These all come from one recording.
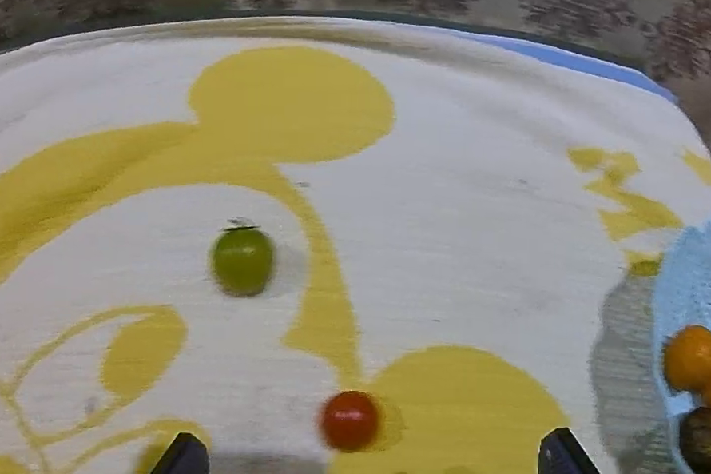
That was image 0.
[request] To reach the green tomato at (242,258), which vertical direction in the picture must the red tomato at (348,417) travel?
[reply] up
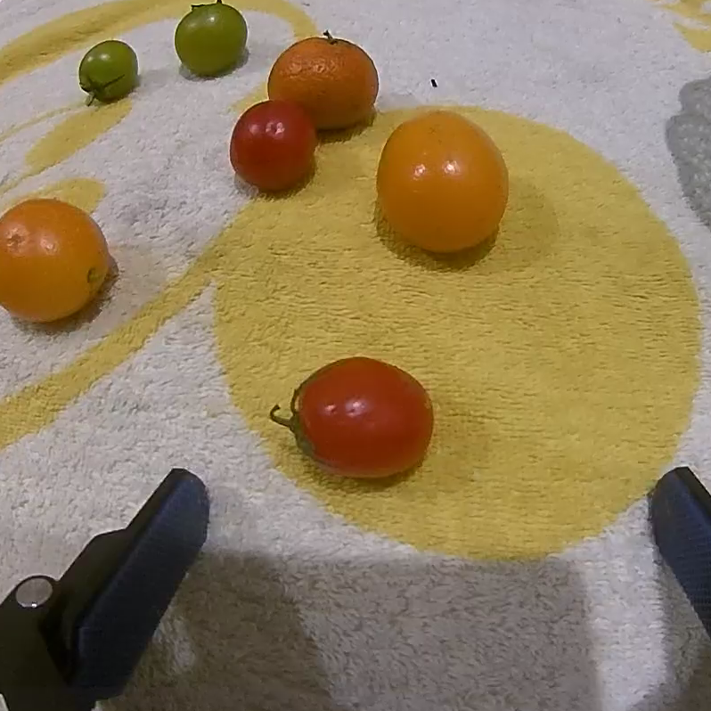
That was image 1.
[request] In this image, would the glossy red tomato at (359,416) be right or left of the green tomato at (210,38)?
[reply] right
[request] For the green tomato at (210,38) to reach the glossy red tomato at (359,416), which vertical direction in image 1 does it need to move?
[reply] down
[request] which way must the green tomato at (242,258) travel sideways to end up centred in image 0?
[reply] right
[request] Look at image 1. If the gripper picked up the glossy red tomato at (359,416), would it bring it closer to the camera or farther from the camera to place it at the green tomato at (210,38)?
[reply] farther
